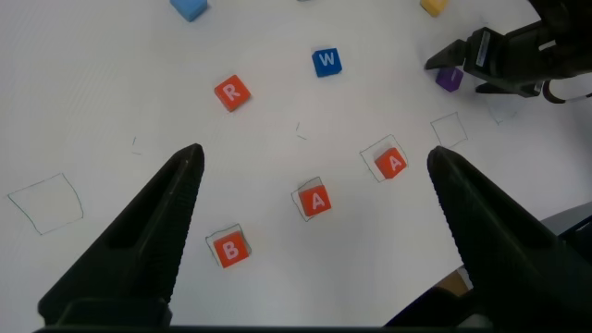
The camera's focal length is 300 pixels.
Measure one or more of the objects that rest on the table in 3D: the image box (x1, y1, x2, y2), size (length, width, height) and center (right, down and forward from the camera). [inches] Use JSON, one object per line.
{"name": "blue letter block", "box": [313, 48, 342, 78], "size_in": [1.3, 1.2, 0.7], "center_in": [1.5, -5.1, 14.9]}
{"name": "red letter block", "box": [376, 148, 407, 179], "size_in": [1.3, 1.2, 0.6], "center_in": [4.8, -0.2, 15.5]}

